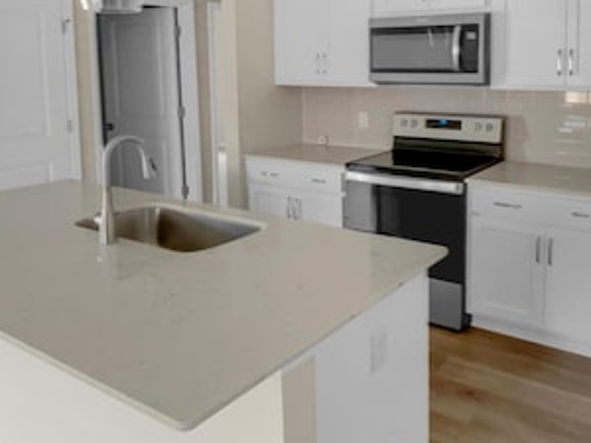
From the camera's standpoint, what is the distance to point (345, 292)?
81.5 inches

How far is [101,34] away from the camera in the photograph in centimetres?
702

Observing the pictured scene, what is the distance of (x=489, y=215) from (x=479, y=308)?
51cm

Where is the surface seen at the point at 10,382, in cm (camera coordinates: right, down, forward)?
(-100, 57, 282)

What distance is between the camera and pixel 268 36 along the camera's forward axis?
17.4 ft

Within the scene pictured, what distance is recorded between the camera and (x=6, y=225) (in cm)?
290

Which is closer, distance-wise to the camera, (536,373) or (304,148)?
(536,373)

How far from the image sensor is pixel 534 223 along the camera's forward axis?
3.94 m

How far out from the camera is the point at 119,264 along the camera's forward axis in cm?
238

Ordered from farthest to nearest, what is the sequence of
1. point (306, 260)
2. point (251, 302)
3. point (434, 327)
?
point (434, 327) → point (306, 260) → point (251, 302)

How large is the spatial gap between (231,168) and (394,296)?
309 cm

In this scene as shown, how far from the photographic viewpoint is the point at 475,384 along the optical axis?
3594 millimetres

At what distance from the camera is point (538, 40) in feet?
13.5

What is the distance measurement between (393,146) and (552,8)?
4.48 ft

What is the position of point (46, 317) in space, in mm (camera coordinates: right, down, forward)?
(-582, 228, 1890)

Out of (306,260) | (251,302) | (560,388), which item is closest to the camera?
(251,302)

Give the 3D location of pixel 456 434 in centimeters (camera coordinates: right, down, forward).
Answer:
(64, 85, 312)

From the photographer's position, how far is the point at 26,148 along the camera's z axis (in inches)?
208

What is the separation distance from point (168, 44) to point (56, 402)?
13.7ft

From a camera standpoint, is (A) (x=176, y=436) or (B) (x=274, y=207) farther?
(B) (x=274, y=207)

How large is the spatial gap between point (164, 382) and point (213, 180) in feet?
16.8

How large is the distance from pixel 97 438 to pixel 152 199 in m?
1.21

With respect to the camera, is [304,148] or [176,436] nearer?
[176,436]
